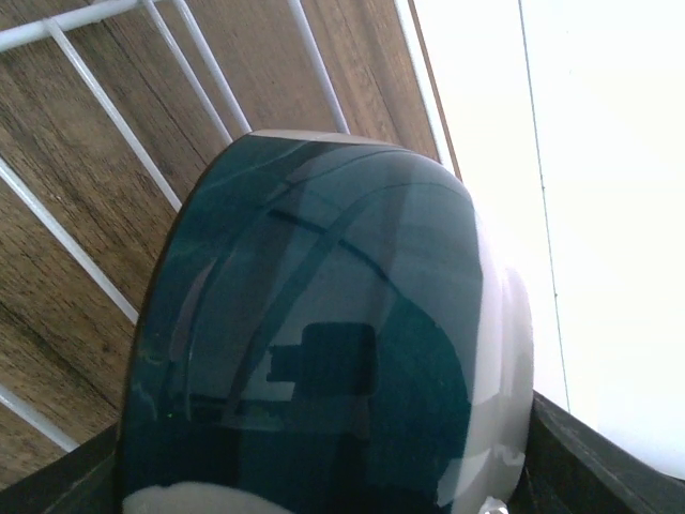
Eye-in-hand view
Between the surface at <304, 102> and the surface at <166, 274>, which is further from where the shot was taken? the surface at <304, 102>
distance camera the surface at <271, 205> 67 mm
I'd like the distance from the camera to the surface at <639, 66>. 259 mm
Find the depth of the surface at <112, 338>. 128 mm
